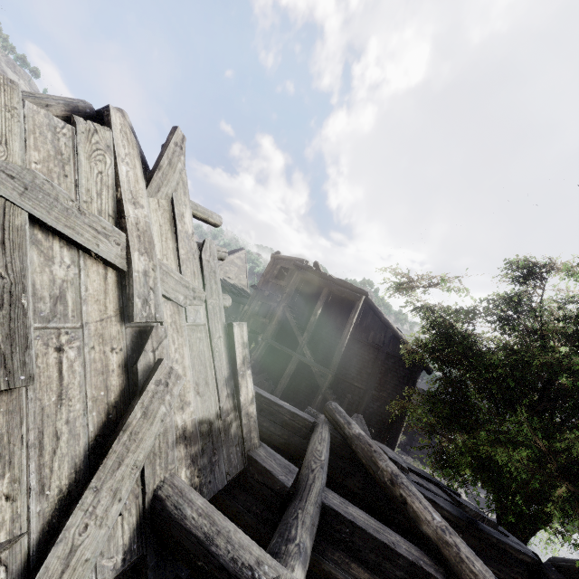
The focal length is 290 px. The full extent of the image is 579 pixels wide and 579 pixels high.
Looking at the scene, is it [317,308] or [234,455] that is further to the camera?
[317,308]

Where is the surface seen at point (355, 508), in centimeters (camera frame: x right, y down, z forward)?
(93, 308, 406)

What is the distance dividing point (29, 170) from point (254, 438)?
13.1 feet

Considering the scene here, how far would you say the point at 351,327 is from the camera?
18297 millimetres

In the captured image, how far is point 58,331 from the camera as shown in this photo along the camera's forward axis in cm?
231

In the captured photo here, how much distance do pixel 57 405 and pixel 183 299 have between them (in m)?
1.64

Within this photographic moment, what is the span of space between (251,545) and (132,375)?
1.86 m

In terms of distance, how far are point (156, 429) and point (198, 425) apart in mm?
756

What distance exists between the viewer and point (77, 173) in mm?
2777

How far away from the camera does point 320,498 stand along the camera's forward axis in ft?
12.7

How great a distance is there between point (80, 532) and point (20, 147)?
2.96 metres

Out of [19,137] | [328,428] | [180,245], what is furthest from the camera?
[328,428]

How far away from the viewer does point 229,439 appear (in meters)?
3.79

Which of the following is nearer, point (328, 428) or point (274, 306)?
point (328, 428)

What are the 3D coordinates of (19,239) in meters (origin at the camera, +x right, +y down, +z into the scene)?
(-2.01, -0.37, 2.15)

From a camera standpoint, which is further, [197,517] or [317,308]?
[317,308]

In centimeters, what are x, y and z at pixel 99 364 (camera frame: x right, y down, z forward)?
(-166, 65, 254)

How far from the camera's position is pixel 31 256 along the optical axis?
2266mm

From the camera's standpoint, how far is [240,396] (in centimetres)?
409

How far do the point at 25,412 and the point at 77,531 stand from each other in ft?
2.96

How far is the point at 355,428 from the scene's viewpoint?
6.16 metres

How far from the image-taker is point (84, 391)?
7.79 feet

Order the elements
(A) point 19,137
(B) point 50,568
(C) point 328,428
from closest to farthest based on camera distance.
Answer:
(B) point 50,568, (A) point 19,137, (C) point 328,428
